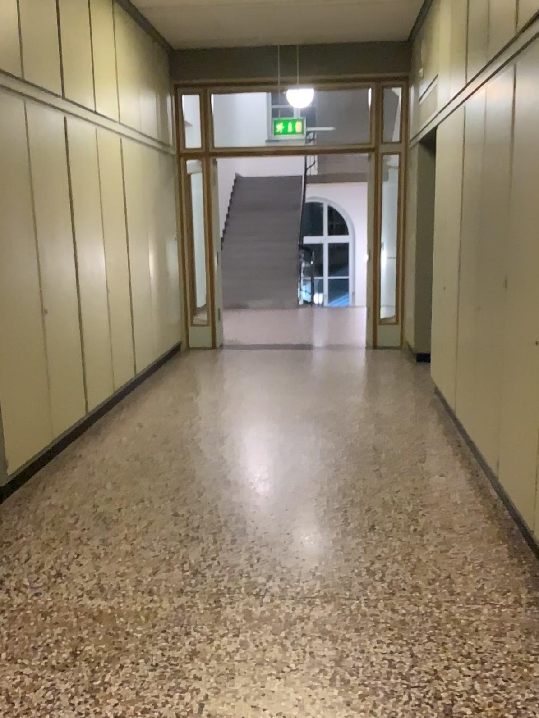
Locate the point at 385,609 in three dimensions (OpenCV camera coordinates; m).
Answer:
(0.44, 0.95, 2.75)

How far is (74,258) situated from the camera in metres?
4.88

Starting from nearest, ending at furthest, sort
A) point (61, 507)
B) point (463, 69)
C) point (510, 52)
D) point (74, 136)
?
point (510, 52) < point (61, 507) < point (463, 69) < point (74, 136)

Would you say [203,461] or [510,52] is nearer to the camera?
[510,52]

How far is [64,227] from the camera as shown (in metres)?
4.71

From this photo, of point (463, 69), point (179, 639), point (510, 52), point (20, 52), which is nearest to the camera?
point (179, 639)

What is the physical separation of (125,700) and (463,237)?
332 centimetres

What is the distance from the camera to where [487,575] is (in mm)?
2976

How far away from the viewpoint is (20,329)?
4.08m

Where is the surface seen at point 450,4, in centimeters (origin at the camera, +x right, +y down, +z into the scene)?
(122, -239, 484)

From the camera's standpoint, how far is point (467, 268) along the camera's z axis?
435 cm

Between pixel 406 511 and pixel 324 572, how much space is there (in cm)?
76

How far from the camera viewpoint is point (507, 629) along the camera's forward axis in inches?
102

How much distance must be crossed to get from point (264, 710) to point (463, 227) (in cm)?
321

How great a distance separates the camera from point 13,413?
13.2ft

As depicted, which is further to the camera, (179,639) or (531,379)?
(531,379)

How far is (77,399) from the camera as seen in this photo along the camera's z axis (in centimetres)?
497

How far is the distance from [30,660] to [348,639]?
110 centimetres

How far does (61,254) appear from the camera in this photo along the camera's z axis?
4.65m

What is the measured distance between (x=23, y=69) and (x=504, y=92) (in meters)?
2.65

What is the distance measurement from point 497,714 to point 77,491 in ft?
8.38

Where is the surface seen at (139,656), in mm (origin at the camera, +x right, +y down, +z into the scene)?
(-447, 1020, 2477)

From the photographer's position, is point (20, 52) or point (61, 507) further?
point (20, 52)
